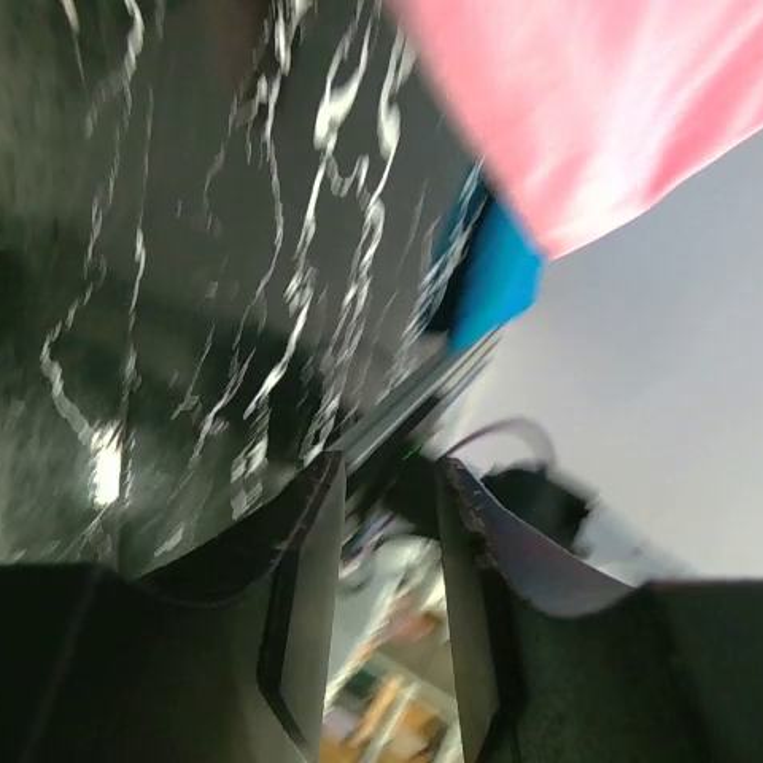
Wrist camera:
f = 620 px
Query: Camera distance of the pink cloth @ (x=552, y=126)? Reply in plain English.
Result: Approximately 0.182 m.
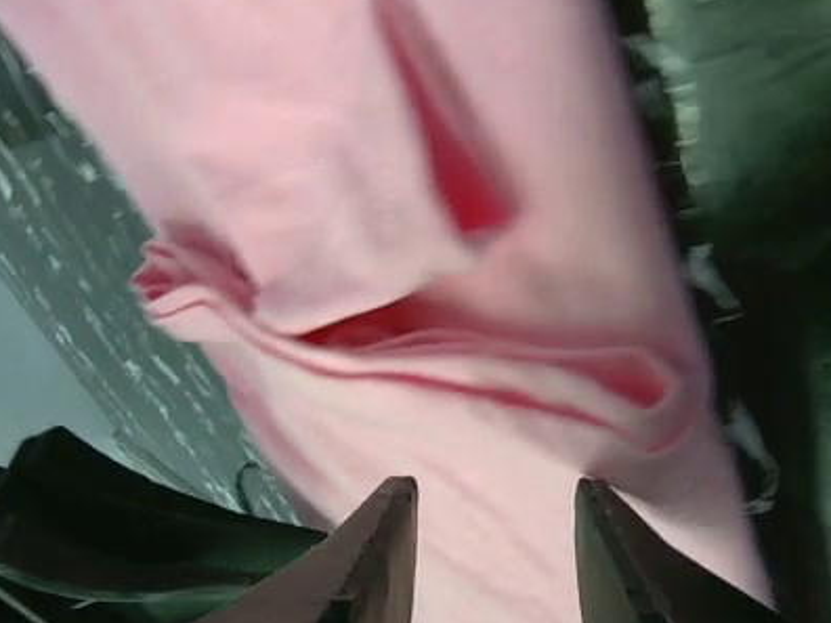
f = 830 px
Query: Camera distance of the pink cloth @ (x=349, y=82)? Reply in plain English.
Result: Approximately 0.145 m.
